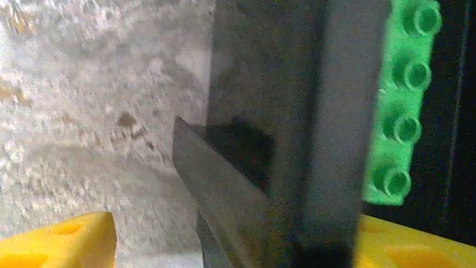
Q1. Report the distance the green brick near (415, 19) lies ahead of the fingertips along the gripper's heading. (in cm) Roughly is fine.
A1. 4

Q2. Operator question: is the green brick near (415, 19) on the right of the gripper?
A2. yes

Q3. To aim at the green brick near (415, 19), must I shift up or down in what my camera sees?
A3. up

